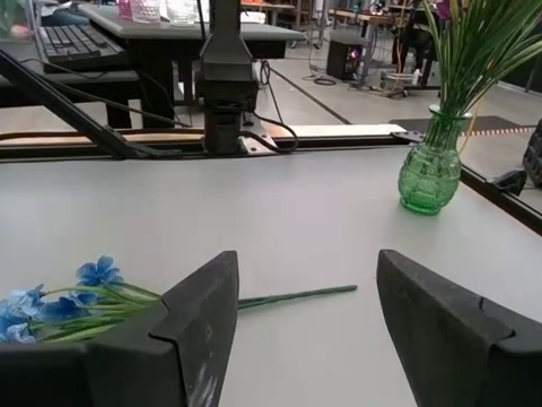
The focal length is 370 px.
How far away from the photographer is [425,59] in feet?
14.42

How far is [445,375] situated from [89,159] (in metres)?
0.55

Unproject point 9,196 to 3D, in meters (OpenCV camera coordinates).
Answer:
(-0.311, -0.009, 0.433)

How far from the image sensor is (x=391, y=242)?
16.56 inches

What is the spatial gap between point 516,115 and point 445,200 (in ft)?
14.18

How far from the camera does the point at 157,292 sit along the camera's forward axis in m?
0.33

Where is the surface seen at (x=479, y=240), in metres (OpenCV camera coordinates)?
(0.255, 0.045, 0.440)

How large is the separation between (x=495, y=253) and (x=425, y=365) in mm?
408

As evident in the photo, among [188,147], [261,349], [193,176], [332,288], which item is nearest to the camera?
[261,349]

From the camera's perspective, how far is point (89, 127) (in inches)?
18.94

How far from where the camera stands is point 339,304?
0.33 metres

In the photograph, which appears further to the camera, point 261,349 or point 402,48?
point 402,48

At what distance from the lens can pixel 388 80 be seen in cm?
438.4

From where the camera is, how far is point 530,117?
3885 mm

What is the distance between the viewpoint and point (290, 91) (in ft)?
13.27

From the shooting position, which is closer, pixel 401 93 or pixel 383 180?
pixel 383 180

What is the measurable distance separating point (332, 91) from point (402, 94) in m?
0.83

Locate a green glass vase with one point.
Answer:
(428, 171)
